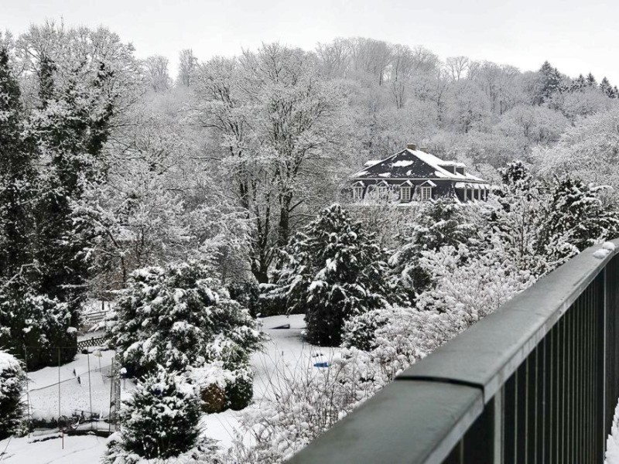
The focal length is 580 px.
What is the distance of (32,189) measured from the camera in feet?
65.5

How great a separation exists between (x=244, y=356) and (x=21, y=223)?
10439mm

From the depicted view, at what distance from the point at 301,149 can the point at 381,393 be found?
2512 cm

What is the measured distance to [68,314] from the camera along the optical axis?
18.9m

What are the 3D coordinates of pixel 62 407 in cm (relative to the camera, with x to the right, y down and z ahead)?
(-576, 409, 1348)

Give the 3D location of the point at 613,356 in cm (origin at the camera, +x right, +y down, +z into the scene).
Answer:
(206, 85, 391)

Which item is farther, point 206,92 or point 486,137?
point 486,137

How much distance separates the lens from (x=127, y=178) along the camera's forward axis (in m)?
20.6

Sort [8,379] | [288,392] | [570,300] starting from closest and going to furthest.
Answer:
1. [570,300]
2. [288,392]
3. [8,379]

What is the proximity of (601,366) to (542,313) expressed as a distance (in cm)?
219

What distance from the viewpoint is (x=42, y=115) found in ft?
66.8

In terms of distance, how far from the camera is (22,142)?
20.2 metres

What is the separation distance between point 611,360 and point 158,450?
6933 mm

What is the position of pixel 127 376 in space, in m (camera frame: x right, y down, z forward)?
(-4.80, 3.80, 15.22)

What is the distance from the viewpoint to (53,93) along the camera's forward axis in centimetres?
2252

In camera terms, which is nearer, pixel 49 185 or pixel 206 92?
pixel 49 185

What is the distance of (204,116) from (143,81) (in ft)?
11.7

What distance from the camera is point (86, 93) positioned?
70.8 ft

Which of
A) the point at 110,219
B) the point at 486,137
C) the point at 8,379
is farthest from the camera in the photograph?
the point at 486,137

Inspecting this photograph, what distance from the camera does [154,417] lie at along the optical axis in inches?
343

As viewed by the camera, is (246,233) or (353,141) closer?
(246,233)

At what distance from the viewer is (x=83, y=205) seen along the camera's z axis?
19.4 metres

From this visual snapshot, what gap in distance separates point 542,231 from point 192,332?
9.77 m
